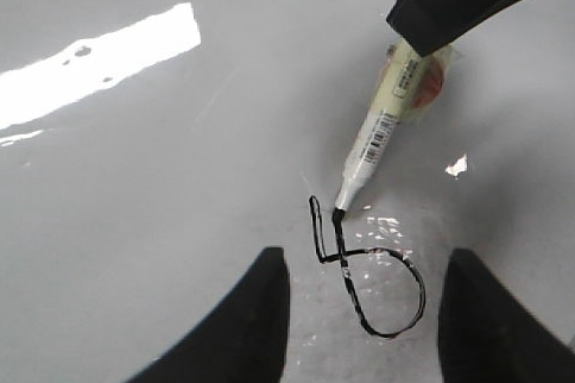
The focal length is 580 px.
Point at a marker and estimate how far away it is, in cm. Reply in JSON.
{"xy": [405, 69], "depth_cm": 25.4}
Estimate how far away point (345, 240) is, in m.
0.273
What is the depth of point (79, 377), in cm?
20.0
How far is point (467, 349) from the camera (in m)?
0.095
